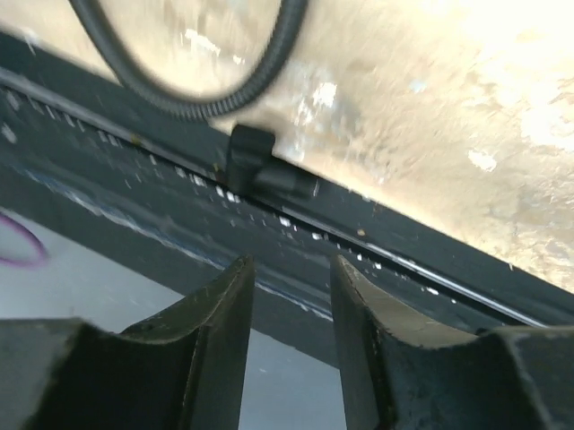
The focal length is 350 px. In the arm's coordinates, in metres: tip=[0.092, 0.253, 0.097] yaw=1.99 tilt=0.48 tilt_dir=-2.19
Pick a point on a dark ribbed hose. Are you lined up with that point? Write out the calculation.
Dark ribbed hose: at (184, 107)
Where the gripper would land: (328, 185)
Error right in the image ≈ -0.089 m
Error up in the image ≈ 0.048 m
Image right, in the arm's axes = (cos(yaw), sin(yaw)) = (cos(1.99), sin(1.99)) = (-0.407, 0.913)
Image up, in the arm's axes = (-sin(yaw), cos(yaw)) = (-0.913, -0.407)
Move = error right · image right + error up · image up = -0.089 · (-0.407, 0.913) + 0.048 · (-0.913, -0.407) = (-0.008, -0.101) m
Goal = tip + move = (0.092, 0.253) + (-0.008, -0.101) = (0.084, 0.152) m
Distance to move = √((-0.008)² + (-0.101)²) = 0.101 m
Lined up (within 0.02 m)? 0.101 ≥ 0.02, so no
